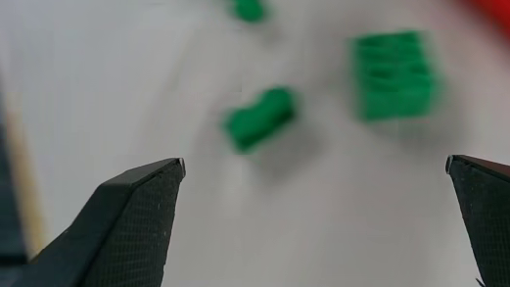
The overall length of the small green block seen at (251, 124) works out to 32 mm.
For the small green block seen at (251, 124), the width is 15 mm.
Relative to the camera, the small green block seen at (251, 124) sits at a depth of 161 mm.
